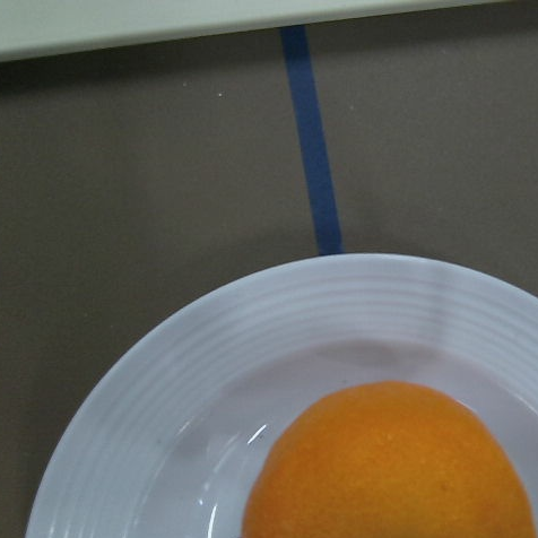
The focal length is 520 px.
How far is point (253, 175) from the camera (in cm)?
20.6
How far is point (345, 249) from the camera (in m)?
0.21
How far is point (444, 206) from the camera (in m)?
0.21
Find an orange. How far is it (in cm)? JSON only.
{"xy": [384, 462], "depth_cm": 14.0}
